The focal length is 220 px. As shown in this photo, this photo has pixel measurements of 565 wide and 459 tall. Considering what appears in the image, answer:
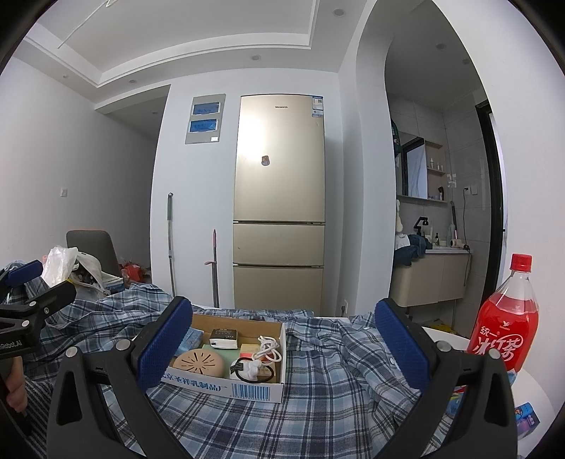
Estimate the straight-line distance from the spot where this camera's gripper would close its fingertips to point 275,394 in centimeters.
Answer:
18.8

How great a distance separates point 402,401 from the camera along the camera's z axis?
0.164 m

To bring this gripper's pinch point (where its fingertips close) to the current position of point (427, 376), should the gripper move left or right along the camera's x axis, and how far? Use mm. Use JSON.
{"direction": "right", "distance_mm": 50}

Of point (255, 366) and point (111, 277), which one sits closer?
point (255, 366)

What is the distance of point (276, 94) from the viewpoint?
3.803 ft

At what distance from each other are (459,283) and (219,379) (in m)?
1.847

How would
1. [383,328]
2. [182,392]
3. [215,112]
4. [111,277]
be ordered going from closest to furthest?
[383,328] < [182,392] < [111,277] < [215,112]

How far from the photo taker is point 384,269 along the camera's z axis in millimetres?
1299

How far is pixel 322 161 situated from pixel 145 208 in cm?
330.7

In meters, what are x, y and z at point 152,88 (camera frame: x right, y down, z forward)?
(-1.423, -1.618, 1.657)

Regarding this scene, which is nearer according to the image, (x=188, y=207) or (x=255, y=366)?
(x=255, y=366)

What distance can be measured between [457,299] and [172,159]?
2958 millimetres

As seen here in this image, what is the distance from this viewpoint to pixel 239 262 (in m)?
1.226

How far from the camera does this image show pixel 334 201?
5.632 ft

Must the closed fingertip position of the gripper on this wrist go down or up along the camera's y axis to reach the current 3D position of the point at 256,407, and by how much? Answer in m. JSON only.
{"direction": "down", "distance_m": 0.183}

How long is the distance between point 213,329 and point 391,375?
0.320 meters

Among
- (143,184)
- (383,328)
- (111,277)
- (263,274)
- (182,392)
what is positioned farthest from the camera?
(143,184)

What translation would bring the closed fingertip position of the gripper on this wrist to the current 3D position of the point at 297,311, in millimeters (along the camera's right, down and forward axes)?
(41, 164, 425)

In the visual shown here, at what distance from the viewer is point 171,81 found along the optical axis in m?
1.628

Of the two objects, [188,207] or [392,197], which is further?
[188,207]

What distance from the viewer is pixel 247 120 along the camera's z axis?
1171 mm

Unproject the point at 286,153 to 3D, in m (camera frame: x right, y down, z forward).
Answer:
(0.025, -0.472, 1.183)

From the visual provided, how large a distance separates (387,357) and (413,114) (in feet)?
7.432

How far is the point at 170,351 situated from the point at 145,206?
396.5 cm

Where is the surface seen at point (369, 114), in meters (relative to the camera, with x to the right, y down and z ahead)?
(0.605, -0.833, 1.236)

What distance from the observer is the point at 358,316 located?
495mm

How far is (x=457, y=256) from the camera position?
49.12 inches
